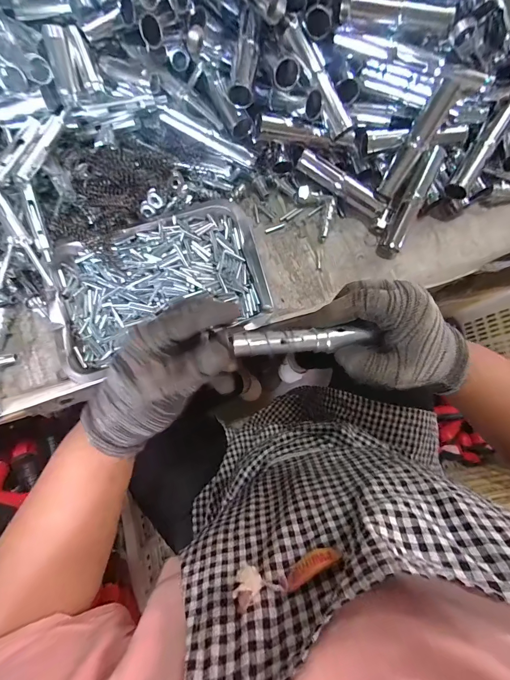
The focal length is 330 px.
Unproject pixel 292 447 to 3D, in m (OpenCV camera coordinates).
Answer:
(0.052, 0.149, 0.456)

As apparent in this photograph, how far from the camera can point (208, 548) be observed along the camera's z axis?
26.3 centimetres

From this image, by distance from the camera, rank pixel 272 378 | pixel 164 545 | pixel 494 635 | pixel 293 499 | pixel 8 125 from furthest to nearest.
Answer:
pixel 272 378 → pixel 164 545 → pixel 8 125 → pixel 293 499 → pixel 494 635

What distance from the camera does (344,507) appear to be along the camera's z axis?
0.26m

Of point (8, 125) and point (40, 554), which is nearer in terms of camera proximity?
point (40, 554)

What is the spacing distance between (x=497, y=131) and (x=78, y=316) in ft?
1.84

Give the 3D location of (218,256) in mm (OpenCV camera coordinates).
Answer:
(-45, -105, 413)

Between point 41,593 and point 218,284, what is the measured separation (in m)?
0.33

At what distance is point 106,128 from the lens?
415 mm

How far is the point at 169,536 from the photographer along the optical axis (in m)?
0.54

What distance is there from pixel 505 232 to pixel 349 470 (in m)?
0.38

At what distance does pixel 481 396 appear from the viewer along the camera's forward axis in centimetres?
30.7

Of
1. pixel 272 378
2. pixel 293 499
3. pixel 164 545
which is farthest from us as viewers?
pixel 272 378

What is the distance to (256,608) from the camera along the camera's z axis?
20.2 cm

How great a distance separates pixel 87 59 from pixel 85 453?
0.44 meters

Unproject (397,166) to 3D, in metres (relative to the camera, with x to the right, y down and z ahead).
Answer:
(0.174, -0.212, 0.399)

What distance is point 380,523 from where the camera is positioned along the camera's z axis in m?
0.21

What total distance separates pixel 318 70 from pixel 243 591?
0.51m

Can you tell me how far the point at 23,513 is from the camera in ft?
0.83

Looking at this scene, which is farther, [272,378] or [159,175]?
[272,378]

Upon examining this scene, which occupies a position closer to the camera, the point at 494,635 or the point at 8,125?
the point at 494,635

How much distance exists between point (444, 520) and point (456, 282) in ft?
2.71

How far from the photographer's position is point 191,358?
0.802ft
